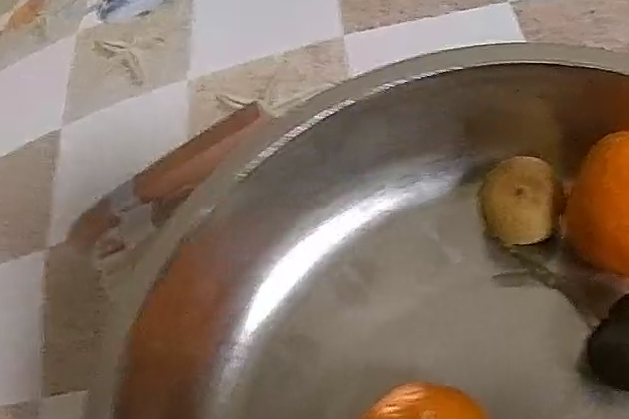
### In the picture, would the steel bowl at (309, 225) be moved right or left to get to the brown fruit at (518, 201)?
Right

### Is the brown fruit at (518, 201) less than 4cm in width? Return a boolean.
True

